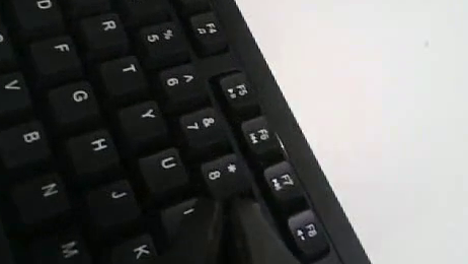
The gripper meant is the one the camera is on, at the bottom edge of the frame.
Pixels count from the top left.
<question>distance from fingertips to the keyboard at (88, 90)?</question>
<answer>Approximately 3.3 in.</answer>
